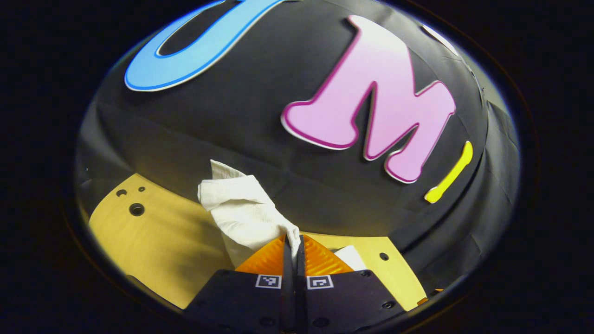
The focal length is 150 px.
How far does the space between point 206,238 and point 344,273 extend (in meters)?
0.358

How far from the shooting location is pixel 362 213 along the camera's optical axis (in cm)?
34.2

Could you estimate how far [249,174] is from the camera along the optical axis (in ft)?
0.778

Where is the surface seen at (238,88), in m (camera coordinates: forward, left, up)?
(0.149, 0.072, 0.116)

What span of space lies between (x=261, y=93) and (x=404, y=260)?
32.74 inches

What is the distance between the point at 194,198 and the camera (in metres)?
0.299

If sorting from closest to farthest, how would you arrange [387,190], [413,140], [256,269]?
[256,269], [413,140], [387,190]

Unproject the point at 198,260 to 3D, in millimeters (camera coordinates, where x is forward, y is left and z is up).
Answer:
(214, 218, -226)

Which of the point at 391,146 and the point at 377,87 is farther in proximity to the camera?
the point at 391,146

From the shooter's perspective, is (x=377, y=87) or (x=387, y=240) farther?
(x=387, y=240)

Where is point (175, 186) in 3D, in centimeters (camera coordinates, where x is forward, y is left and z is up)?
(26.7, 29.1, -4.4)

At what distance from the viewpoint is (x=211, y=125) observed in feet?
0.579

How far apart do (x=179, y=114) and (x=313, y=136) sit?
208 millimetres

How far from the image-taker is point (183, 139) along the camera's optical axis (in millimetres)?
184

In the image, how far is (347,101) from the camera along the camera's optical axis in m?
0.169

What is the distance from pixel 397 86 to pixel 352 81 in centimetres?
8.1

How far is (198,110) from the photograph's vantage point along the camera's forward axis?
0.158 metres

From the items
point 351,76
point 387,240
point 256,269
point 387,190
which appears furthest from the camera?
point 387,240

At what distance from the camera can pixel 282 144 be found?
205 millimetres

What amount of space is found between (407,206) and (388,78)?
401mm

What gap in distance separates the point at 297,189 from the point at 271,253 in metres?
0.174

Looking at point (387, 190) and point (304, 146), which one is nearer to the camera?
point (304, 146)

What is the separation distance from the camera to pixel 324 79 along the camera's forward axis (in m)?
0.152
